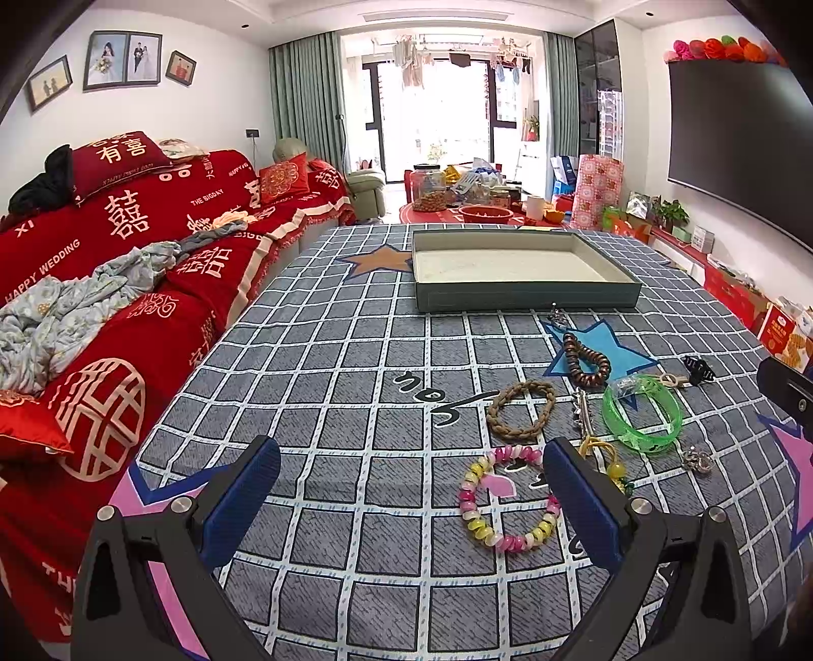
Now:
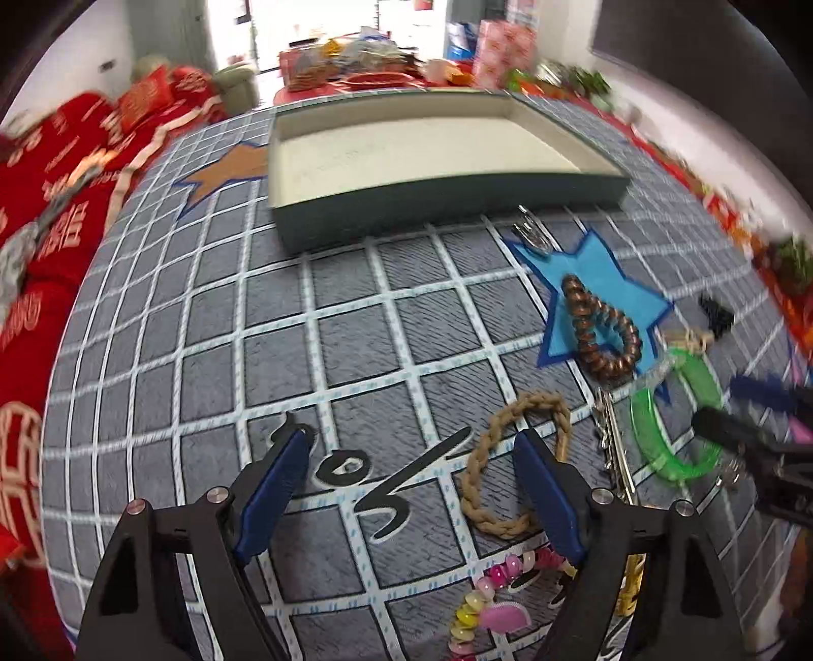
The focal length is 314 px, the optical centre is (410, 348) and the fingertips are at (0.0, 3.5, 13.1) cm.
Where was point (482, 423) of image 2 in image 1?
[505, 390]
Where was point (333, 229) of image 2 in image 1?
[446, 303]
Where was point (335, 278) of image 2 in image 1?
[443, 326]
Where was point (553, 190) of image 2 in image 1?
[578, 295]
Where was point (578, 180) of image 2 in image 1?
[601, 288]
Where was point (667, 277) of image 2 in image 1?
[658, 348]
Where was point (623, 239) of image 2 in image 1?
[627, 325]
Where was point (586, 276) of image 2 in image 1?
[589, 342]
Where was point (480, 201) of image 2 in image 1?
[533, 300]
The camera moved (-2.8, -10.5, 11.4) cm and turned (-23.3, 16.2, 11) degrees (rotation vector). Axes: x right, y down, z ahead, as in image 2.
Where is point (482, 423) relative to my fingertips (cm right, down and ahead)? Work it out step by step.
Same point in image 1: (505, 390)
Lens distortion: small
Without the rotation = (505, 390) rotated by (23.3, -16.2, -11) degrees = (408, 250)
Shift in y = 250 - 423 = -173 px
Pixels from centre = 250 - 348 = -98 px
Depth = (focal length * move down - pixels from centre * move ahead) / shift = (314 * (-10.5) - (-98) * 11.4) / (-173) = (-3297 - (-1117.2)) / (-173) = -2179.8 / (-173) = 12.6 cm
Right of the camera = (x - centre x) * depth / focal length = (482 - 410) * 12.6 / 314 = 2.9 cm
Down from the camera = (y - centre y) * depth / focal length = (423 - 348) * 12.6 / 314 = 3.0 cm
Offset = (right, down, depth) - fingertips = (2.9, 3.0, 12.6) - (0.0, 3.5, 13.1) = (2.9, -0.5, -0.5) cm
If I closed now, would that point be between the fingertips? maybe
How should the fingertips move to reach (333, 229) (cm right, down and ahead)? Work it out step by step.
Same point in image 1: (446, 303)
Lens distortion: too large to triangulate
Estimated depth ≈ 16.5 cm
Right of the camera ≈ -4.4 cm
Down from the camera ≈ -6.7 cm
Offset = (right, down, depth) - fingertips = (-4.4, -6.7, 16.5) - (0.0, 3.5, 13.1) = (-4.4, -10.2, 3.4) cm
If I closed now, would that point be between the fingertips? no
